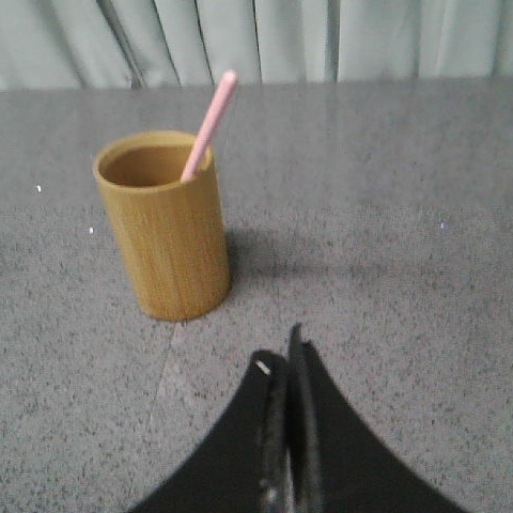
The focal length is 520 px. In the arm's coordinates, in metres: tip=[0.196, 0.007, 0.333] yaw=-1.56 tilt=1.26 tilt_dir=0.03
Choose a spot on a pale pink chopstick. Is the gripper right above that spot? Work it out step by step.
Pale pink chopstick: pixel (210, 127)
Where the gripper would land: below the image
Offset right in the image ≈ -0.045 m
Offset up in the image ≈ 0.213 m
Image right, in the arm's axes = (cos(yaw), sin(yaw)) = (cos(-1.56), sin(-1.56)) = (0.011, -1.000)
Image up, in the arm's axes = (-sin(yaw), cos(yaw)) = (1.000, 0.011)
Move = offset right × image right + offset up × image up = -0.045 × (0.011, -1.000) + 0.213 × (1.000, 0.011) = (0.213, 0.047) m
Target = tip + move = (0.196, 0.007) + (0.213, 0.047) = (0.409, 0.054) m
Length of the move = √(0.213² + 0.047²) = 0.218 m
Lined up (within 0.02 m)? 0.218 ≥ 0.02, so no
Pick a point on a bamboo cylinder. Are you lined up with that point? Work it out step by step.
Bamboo cylinder: pixel (162, 223)
Where the gripper would land: below the image
Offset right in the image ≈ -0.088 m
Offset up in the image ≈ 0.213 m
Image right, in the arm's axes = (cos(yaw), sin(yaw)) = (cos(-1.56), sin(-1.56)) = (0.011, -1.000)
Image up, in the arm's axes = (-sin(yaw), cos(yaw)) = (1.000, 0.011)
Move = offset right × image right + offset up × image up = -0.088 × (0.011, -1.000) + 0.213 × (1.000, 0.011) = (0.212, 0.090) m
Target = tip + move = (0.196, 0.007) + (0.212, 0.090) = (0.408, 0.097) m
Length of the move = √(0.212² + 0.090²) = 0.230 m
Lined up (within 0.02 m)? 0.230 ≥ 0.02, so no
